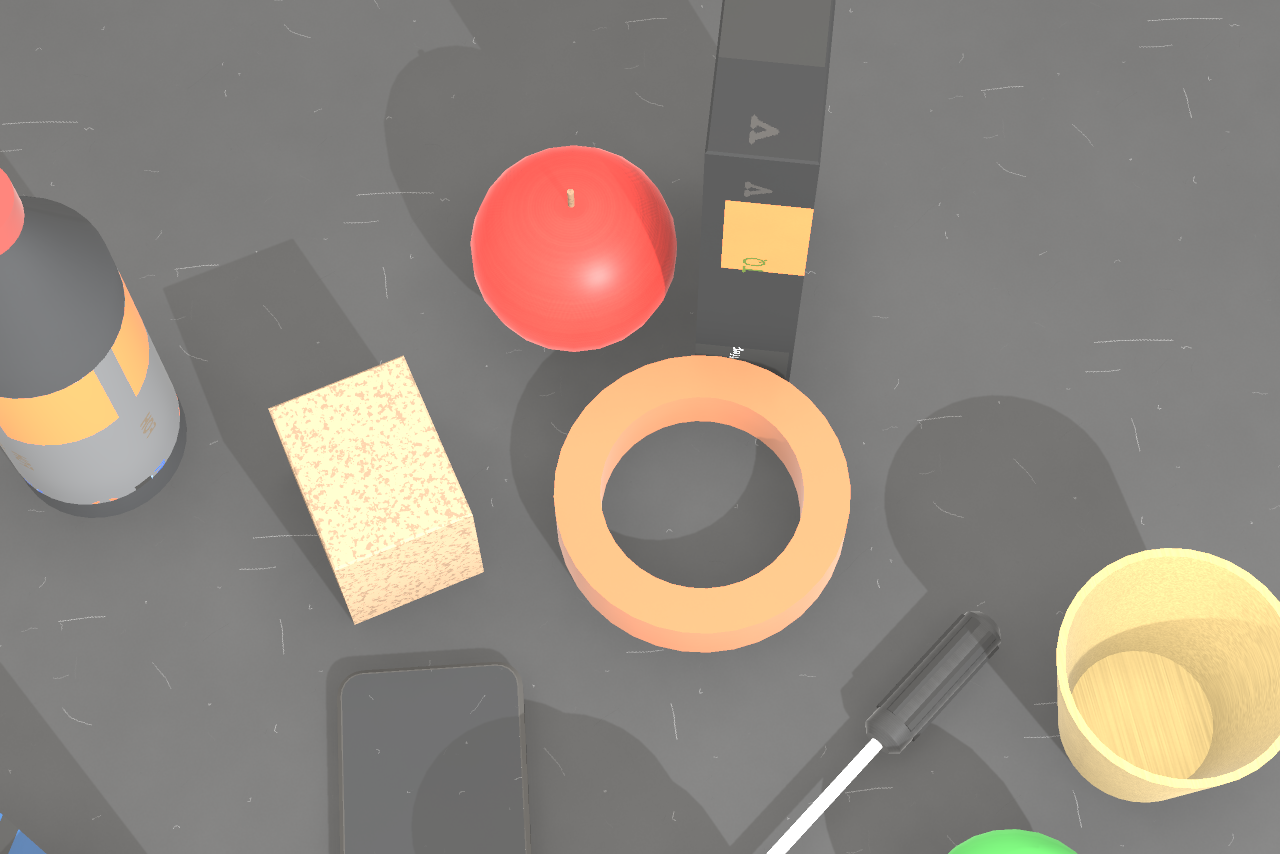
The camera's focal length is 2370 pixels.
Estimate the camera's range to the screwdriver near (912, 705).
Answer:
33.8 inches
Give the depth of the box near (761, 177) relative to the camera.
Answer:
30.2 inches
Say how far the cup near (1169, 675) is from the spot at pixel (708, 13).
Answer:
13.1 inches
Work out how far the cup near (1169, 675) is from the camera's viewpoint.
Answer:
34.5 inches
